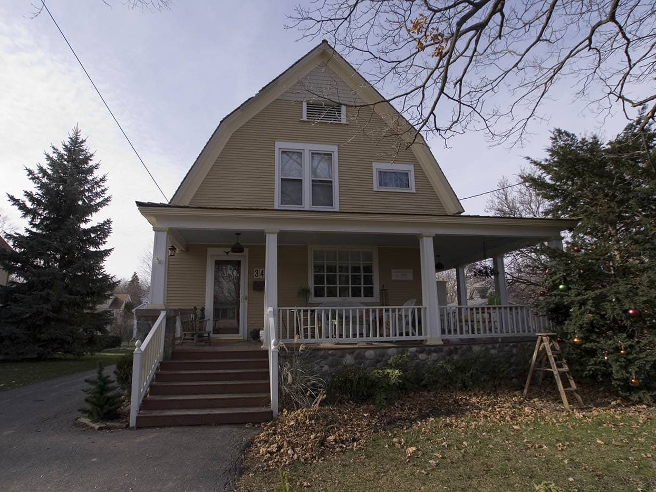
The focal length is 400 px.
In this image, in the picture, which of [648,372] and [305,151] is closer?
[648,372]

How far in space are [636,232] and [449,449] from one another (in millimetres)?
5158

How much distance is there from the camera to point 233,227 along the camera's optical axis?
7.25 metres

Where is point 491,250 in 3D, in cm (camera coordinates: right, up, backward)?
(416, -11, -1033)

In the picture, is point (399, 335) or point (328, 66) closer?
point (399, 335)

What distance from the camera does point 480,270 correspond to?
1076 cm

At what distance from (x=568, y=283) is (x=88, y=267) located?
13.4 metres

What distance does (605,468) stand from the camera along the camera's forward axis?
13.3ft

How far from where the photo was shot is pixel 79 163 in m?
13.7

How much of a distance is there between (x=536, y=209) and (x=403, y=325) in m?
17.7

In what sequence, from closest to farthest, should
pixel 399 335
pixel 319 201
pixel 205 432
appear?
pixel 205 432 → pixel 399 335 → pixel 319 201

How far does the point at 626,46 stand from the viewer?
571 centimetres

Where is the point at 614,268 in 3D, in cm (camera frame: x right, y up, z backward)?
(480, -37, -686)

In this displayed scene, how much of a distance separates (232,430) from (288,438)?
913 mm

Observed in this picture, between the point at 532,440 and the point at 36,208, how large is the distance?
15.0 metres

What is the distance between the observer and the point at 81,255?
13049 millimetres

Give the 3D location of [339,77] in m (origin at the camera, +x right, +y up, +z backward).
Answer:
(0.30, 4.45, -10.49)

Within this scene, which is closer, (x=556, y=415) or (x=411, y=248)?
(x=556, y=415)

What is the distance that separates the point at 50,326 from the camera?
12.3 meters

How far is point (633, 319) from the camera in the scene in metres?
6.37

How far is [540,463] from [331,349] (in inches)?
139

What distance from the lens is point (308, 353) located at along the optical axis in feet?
22.4

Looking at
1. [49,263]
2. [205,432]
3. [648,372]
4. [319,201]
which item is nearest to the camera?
[205,432]
